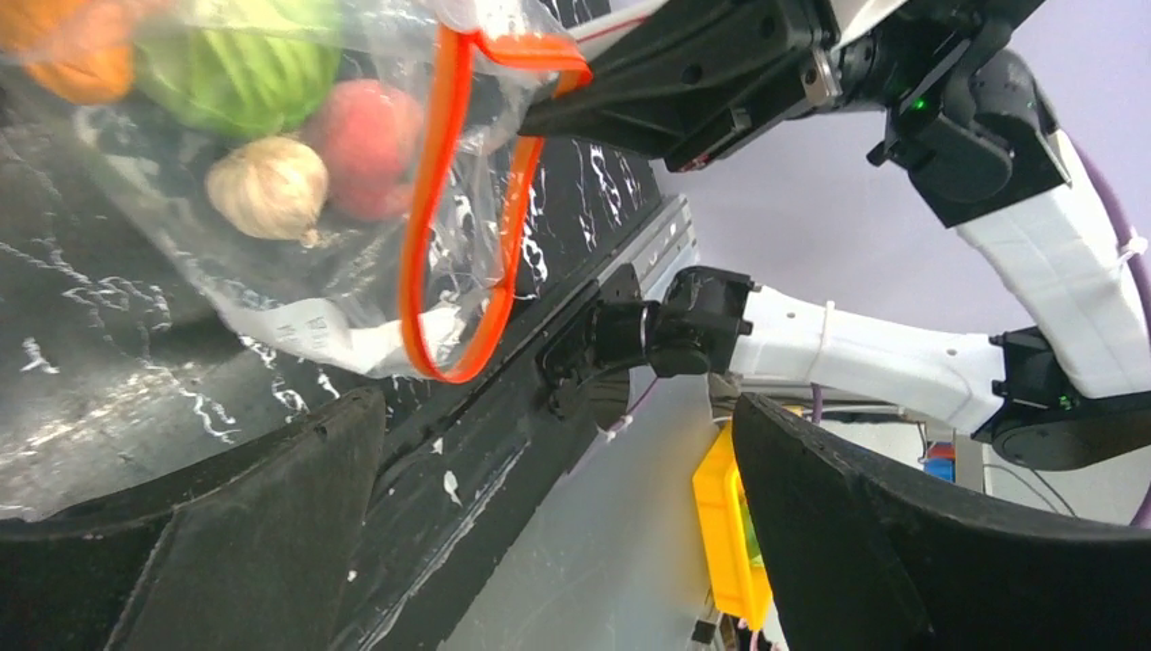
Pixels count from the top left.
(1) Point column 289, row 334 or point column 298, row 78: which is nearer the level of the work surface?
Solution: point column 298, row 78
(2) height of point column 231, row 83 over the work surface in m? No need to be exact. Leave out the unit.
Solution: 0.06
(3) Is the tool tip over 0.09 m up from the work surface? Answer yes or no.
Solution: yes
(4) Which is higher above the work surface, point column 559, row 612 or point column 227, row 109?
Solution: point column 227, row 109
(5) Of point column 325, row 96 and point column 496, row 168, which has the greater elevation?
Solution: point column 496, row 168
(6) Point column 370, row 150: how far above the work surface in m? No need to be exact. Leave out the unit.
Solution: 0.07
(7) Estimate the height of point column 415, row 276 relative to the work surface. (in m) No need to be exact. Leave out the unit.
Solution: 0.16
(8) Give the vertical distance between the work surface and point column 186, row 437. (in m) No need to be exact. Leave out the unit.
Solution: 0.00
